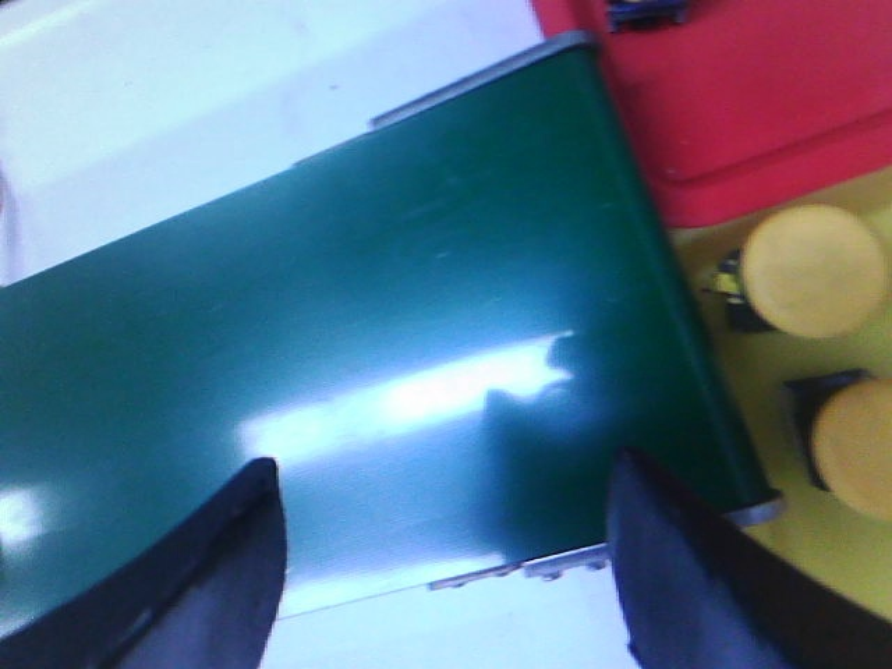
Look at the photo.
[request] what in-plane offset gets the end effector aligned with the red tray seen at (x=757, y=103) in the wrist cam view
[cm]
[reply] 11.9cm to the right, 5.4cm up.
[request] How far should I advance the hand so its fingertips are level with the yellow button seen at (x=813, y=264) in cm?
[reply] 9.0cm.
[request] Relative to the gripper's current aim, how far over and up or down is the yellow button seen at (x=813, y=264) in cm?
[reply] 10.0cm to the right, 1.7cm up.
